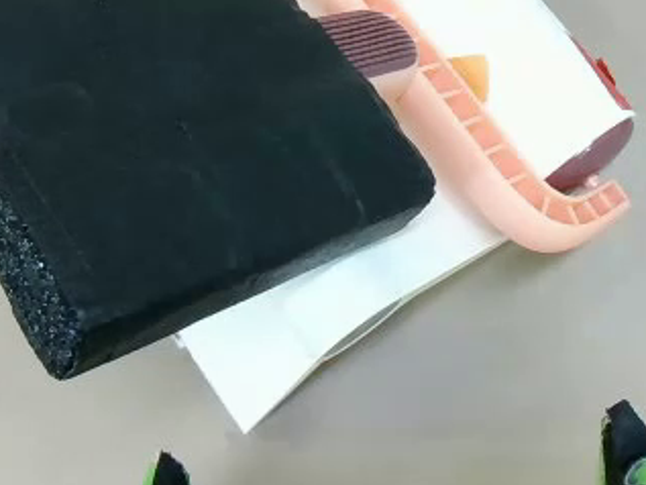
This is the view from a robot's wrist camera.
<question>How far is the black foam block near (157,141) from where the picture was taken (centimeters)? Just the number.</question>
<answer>12.3</answer>
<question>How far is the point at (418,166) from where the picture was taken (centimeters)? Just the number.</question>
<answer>15.0</answer>
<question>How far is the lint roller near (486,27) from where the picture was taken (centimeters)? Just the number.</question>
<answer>18.8</answer>
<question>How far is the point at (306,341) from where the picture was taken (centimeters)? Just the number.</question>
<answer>19.7</answer>
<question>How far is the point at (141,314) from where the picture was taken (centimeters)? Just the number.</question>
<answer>10.9</answer>
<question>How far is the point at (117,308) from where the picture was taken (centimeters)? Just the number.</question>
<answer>10.7</answer>
